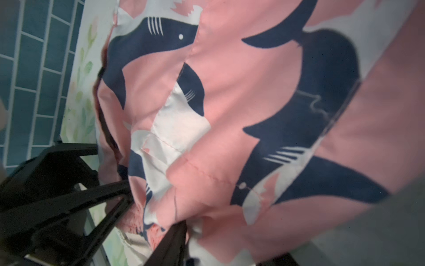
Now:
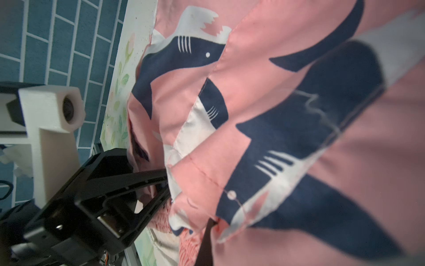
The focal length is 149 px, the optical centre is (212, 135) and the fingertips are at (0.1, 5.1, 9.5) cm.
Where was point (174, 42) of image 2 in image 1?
[144, 23]
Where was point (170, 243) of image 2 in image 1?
[141, 239]
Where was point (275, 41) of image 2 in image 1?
[246, 21]
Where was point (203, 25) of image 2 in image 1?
[173, 4]
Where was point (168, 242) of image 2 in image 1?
[139, 238]
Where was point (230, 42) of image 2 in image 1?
[203, 23]
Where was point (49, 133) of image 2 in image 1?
out of view
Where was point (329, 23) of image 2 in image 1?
[291, 2]
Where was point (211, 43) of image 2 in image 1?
[184, 24]
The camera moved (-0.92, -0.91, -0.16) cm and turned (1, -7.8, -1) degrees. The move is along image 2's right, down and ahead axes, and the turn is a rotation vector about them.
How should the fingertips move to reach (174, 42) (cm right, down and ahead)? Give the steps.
Match in image 1: (144, 23)
Lens distortion: small
Without the rotation = (144, 23) rotated by (-1, 7.8, 1) degrees = (170, 31)
Shift in y = 31 - 42 = -11 px
Pixels from centre = 31 - 135 = -104 px
Depth = (focal length * move down - pixels from centre * move ahead) / shift = (149 * (-0.91) - (-104) * (-0.16)) / (-11) = (-135.59 - 16.64) / (-11) = -152.23 / (-11) = 13.8 cm
Right of the camera: about -3.6 cm
Down from the camera: about -8.0 cm
Offset = (right, down, depth) - fingertips = (-3.6, -8.0, 13.8) - (0.1, 5.1, 9.5) = (-3.7, -13.1, 4.3) cm
Between the fingers? no
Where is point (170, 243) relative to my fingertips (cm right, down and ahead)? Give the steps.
Match in image 1: (141, 239)
Lens distortion: small
Without the rotation = (141, 239) rotated by (-1, 7.8, 1) degrees = (162, 236)
Shift in x = 162 - 170 = -8 px, too small to triangulate
Depth: about 18.9 cm
Right of the camera: about -5.4 cm
Down from the camera: about 12.7 cm
Offset = (right, down, depth) - fingertips = (-5.4, 12.7, 18.9) - (0.1, 5.1, 9.5) = (-5.5, 7.6, 9.4) cm
Between the fingers? no
